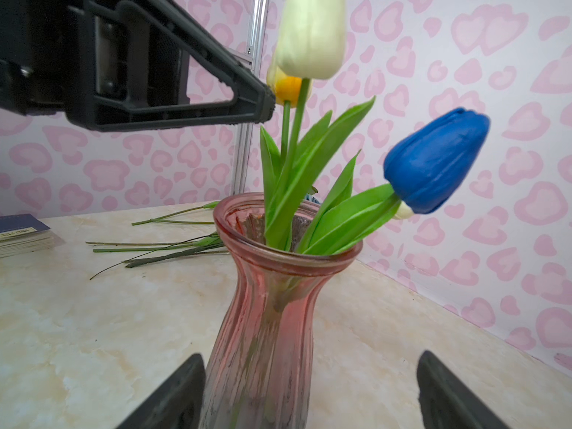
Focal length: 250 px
Query: Scanning the photo from top to bottom, which of the blue tulip seen at x=429, y=161 or the vase seen at x=258, y=370 would you reach first?
1. the blue tulip 2. the vase
Result: 1
Query: To slide the blue tulip seen at x=429, y=161 away from the vase seen at x=258, y=370, which way do I push it, right or left, from the camera's view?
1. right 2. left
Result: 1
Query: Would denying that the blue tulip seen at x=429, y=161 is to the left of the vase seen at x=258, y=370 be a mistake?
1. no 2. yes
Result: 1
